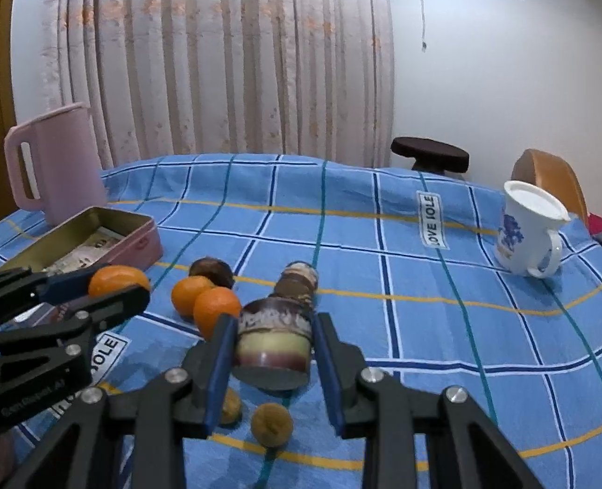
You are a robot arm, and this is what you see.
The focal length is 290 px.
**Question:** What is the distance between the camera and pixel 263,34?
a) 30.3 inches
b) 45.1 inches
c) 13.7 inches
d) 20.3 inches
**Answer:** b)

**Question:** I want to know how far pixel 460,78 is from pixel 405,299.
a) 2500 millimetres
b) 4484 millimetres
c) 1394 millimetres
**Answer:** a)

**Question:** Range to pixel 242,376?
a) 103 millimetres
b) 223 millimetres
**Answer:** a)

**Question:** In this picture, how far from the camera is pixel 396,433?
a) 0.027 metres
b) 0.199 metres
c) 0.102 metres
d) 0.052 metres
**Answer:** d)

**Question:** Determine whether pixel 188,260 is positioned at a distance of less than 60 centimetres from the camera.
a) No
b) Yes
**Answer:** b)

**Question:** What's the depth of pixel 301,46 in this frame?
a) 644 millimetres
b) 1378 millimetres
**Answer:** b)

